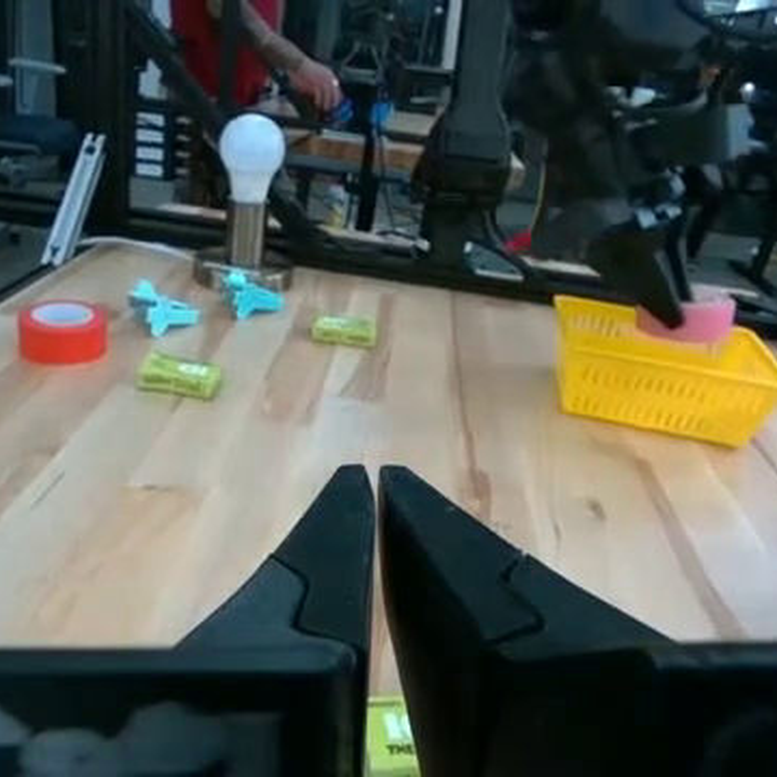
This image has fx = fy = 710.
The estimated width of the red tape roll at column 61, row 326 is 57 millimeters.
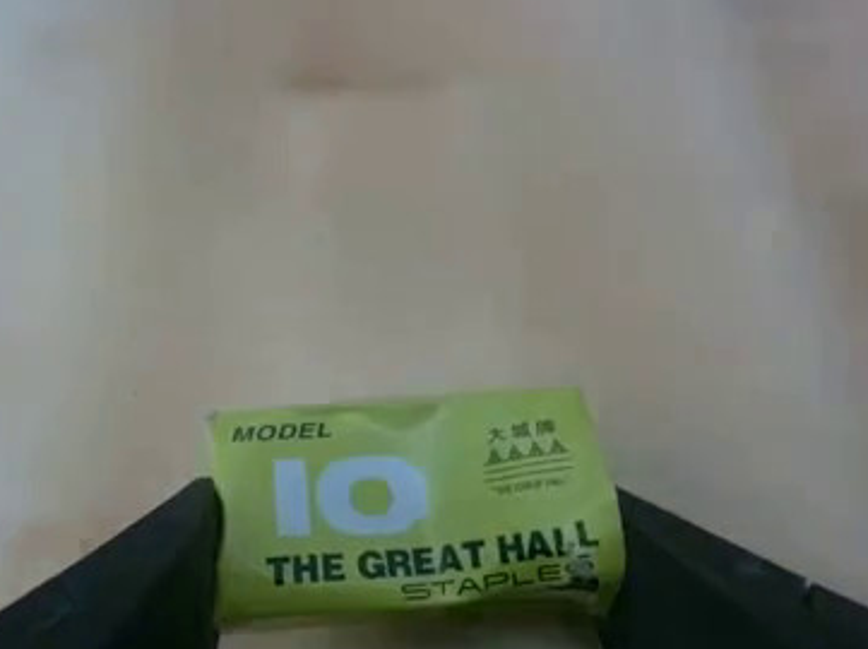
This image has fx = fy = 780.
The estimated width of the green staple box is 27 millimeters.
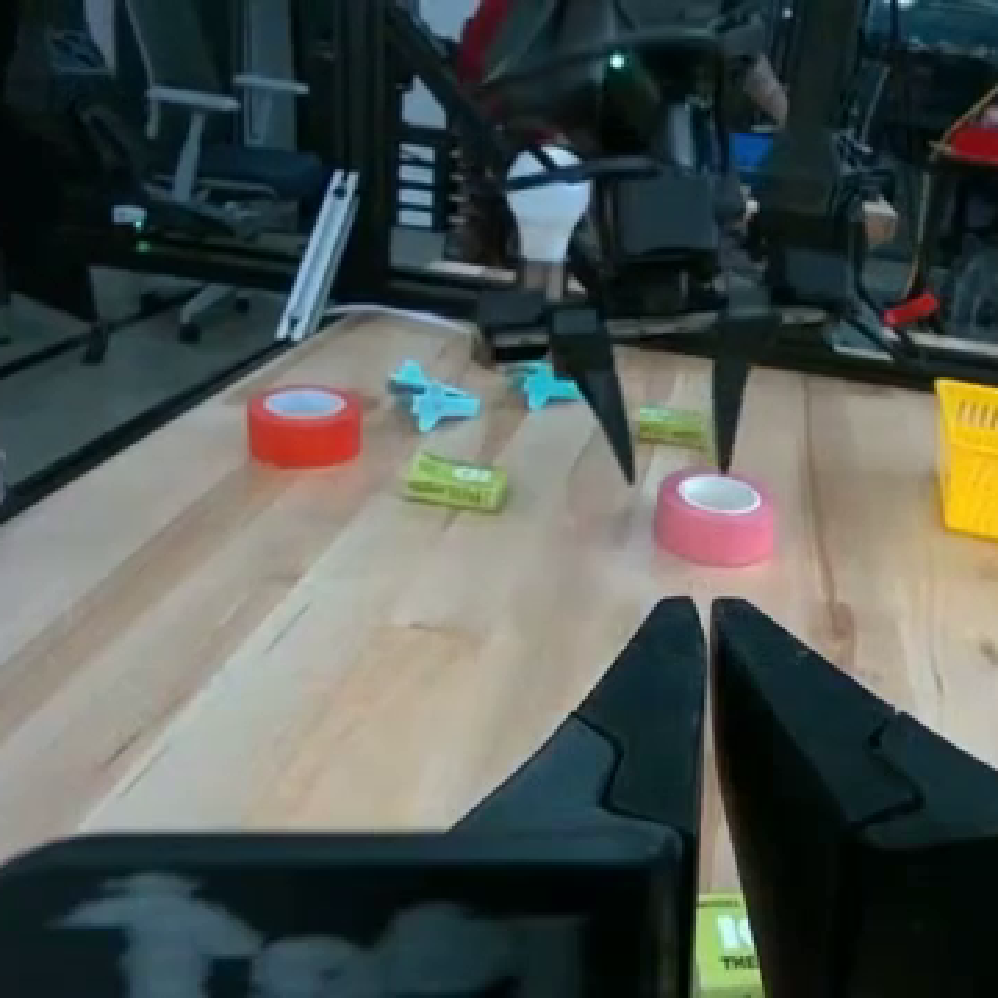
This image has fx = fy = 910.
The estimated width of the roll at column 716, row 514 is 59 millimeters.
